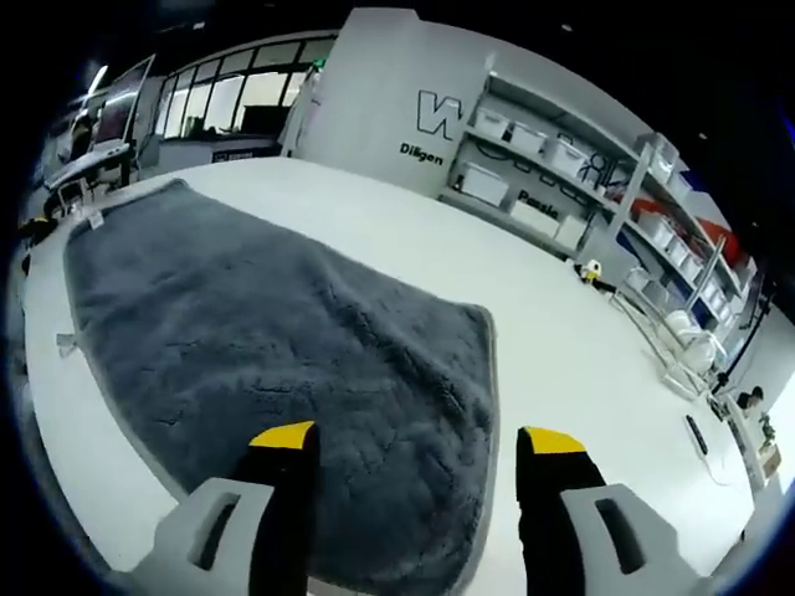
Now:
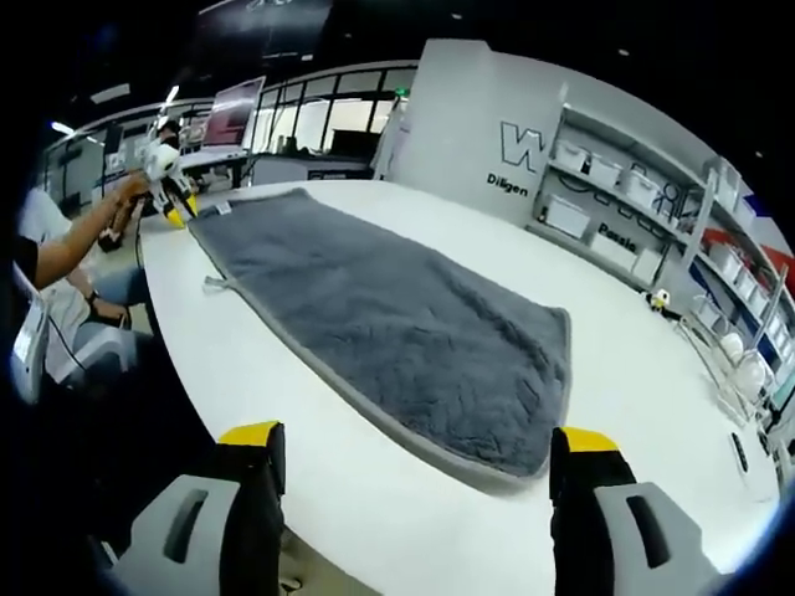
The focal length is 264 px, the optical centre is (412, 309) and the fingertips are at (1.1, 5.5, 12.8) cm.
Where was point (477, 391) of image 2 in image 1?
[354, 484]
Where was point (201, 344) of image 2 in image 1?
out of view
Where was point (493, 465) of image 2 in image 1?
[388, 590]
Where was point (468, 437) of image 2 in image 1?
[350, 561]
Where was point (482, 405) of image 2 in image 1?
[364, 505]
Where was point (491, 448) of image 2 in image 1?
[384, 569]
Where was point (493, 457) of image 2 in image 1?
[389, 580]
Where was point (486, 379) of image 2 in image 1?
[368, 459]
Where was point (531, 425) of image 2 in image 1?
[442, 520]
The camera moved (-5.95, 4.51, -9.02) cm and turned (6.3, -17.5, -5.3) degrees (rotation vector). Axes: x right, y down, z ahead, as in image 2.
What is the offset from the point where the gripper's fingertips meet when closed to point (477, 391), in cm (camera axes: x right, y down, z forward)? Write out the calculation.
In image 1: (354, 484)
Lens distortion: too large to triangulate
Depth by eye ≈ 20.9 cm
Right of the camera ≈ 5.5 cm
Down from the camera ≈ 6.9 cm
From the fingertips = (right, down, depth) − fingertips = (5.5, 6.9, 20.9) − (1.1, 5.5, 12.8) = (4.4, 1.4, 8.1) cm
Between the fingers? no
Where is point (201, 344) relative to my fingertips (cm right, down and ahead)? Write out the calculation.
In image 1: out of view, so can't triangulate
Depth by eye ≈ 17.7 cm
Right of the camera ≈ -18.8 cm
Down from the camera ≈ 3.1 cm
From the fingertips = (right, down, depth) − fingertips = (-18.8, 3.1, 17.7) − (1.1, 5.5, 12.8) = (-19.9, -2.4, 4.9) cm
Between the fingers? no
